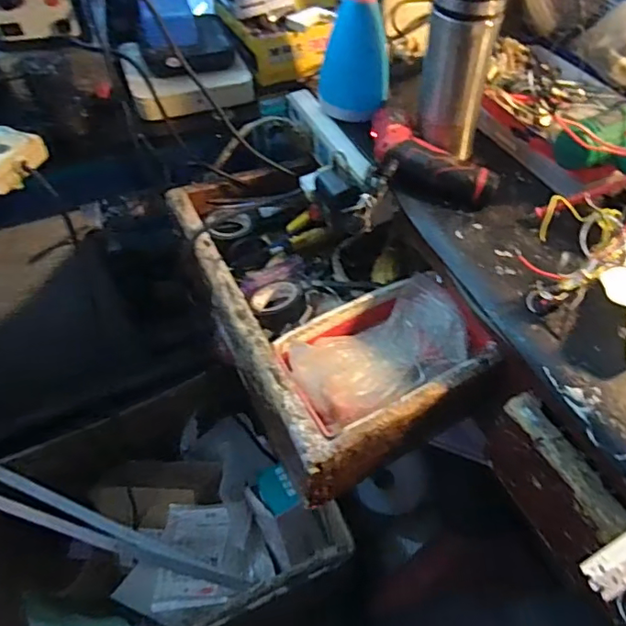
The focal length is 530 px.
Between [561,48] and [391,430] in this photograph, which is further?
[561,48]

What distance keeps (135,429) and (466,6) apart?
78.8 cm

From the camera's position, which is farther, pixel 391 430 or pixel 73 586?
pixel 73 586

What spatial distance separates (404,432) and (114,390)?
57.4 centimetres

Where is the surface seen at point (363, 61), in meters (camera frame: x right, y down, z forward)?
(0.063, -0.295, 0.578)

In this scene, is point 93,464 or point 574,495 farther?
point 93,464

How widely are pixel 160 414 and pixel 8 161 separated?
1.606ft

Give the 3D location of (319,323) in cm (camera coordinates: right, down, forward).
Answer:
(1.4, 0.5, 55.1)

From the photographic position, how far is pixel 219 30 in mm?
652

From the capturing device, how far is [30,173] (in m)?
0.584

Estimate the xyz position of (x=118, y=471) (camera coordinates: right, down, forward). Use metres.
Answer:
(-0.289, 0.236, 0.925)

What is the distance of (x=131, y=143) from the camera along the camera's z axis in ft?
2.050

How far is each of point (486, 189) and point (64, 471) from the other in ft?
2.509

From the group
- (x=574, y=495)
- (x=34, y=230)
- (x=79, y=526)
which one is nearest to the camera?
(x=574, y=495)

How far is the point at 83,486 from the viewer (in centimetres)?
91.7

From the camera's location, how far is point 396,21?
64.0 centimetres

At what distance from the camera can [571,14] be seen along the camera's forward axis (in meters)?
0.652

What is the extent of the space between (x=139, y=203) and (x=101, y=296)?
152 millimetres

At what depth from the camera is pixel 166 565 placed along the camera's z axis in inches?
34.80

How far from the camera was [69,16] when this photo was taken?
592 mm

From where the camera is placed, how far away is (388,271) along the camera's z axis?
64.4 centimetres

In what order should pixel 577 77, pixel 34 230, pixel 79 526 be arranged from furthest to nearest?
pixel 79 526 > pixel 34 230 > pixel 577 77

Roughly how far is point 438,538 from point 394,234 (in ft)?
2.005
